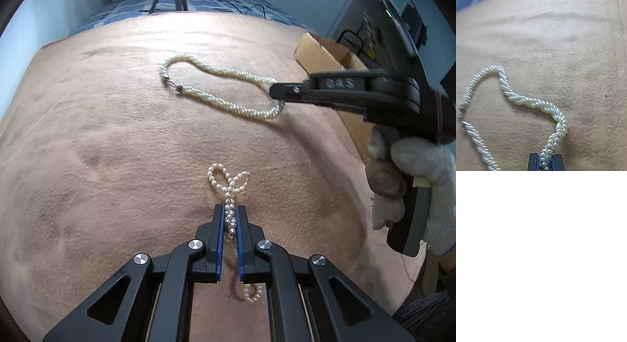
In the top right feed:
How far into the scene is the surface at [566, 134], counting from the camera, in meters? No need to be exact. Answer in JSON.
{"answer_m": 0.14}
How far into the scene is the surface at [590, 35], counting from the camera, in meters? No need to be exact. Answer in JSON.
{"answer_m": 0.21}
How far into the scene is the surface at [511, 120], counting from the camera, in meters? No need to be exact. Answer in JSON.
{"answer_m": 0.17}
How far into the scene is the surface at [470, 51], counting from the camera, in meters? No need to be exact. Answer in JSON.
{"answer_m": 0.29}
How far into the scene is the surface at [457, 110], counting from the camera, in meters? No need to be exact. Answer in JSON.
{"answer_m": 0.21}
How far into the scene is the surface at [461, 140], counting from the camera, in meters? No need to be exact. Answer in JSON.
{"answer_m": 0.18}
